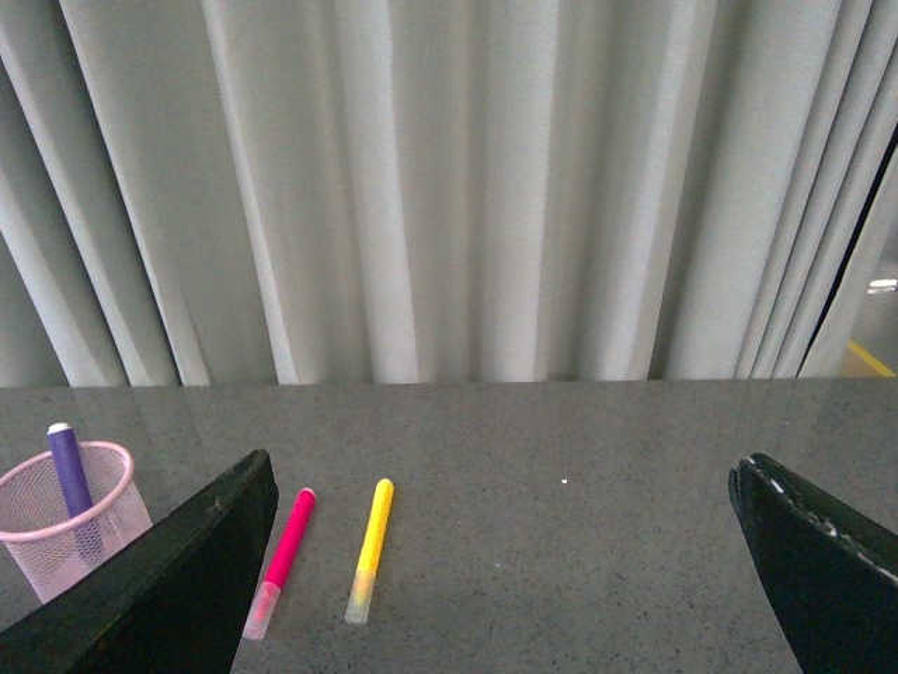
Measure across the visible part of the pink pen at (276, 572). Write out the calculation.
Physical size: about 13.2 cm
Edges: (249, 639), (311, 489)
Apparent size = sqrt((311 - 249)^2 + (639 - 489)^2) = 162 px
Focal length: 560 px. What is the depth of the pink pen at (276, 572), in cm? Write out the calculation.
Depth = focal length * physical size / apparent size = 560 * 13.2 / 162 = 45.6 cm
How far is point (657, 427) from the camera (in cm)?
57.6
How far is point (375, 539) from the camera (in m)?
0.438
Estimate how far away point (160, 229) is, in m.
0.561
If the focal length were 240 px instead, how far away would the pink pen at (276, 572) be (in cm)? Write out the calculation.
Depth = focal length * physical size / apparent size = 240 * 13.2 / 162 = 19.6 cm
